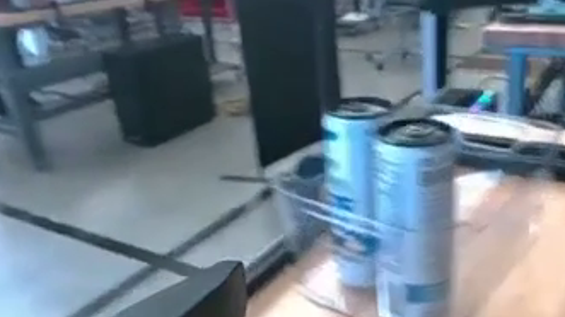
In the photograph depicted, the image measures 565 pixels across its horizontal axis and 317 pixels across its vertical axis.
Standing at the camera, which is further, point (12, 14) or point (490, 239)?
point (12, 14)

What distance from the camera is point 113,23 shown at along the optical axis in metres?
3.826

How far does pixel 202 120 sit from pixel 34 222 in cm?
132.1

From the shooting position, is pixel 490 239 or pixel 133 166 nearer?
pixel 490 239

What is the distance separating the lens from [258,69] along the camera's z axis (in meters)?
2.710

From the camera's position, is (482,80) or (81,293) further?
(482,80)

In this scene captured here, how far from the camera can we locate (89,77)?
383.7cm

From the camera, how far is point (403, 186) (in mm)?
349

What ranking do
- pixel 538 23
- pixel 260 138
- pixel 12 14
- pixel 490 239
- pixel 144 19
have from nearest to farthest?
1. pixel 490 239
2. pixel 538 23
3. pixel 260 138
4. pixel 12 14
5. pixel 144 19

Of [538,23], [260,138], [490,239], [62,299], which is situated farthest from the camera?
[260,138]

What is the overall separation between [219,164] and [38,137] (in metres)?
1.111

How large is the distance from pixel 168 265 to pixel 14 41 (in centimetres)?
183.5

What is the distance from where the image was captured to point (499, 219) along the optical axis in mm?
557

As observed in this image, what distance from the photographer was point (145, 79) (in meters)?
3.454

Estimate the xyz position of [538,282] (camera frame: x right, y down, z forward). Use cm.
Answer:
(22.3, 10.8, 45.0)

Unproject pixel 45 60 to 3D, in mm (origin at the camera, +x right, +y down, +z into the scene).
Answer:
(-1349, -560, 3482)

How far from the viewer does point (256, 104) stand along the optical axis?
2.749m

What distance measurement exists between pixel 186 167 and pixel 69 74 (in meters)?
0.994

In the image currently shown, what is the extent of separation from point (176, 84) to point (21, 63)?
0.837m

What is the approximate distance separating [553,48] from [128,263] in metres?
1.744

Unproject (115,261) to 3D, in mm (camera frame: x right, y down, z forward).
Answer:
(-656, 417, 2315)

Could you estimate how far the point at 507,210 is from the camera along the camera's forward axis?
56.9 centimetres

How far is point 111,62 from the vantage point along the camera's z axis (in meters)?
3.481
